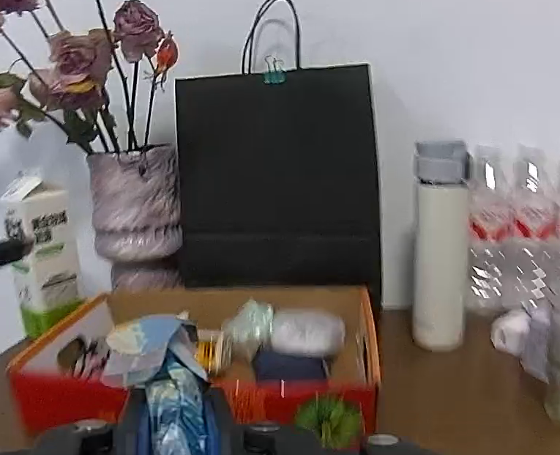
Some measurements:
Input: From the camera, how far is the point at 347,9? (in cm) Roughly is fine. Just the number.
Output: 70
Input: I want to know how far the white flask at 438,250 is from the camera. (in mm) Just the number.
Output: 596
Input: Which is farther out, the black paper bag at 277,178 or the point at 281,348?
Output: black paper bag at 277,178
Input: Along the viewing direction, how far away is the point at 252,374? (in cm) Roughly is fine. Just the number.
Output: 57
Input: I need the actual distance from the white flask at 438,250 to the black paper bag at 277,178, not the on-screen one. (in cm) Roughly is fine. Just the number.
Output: 21
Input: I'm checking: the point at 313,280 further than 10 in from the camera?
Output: yes
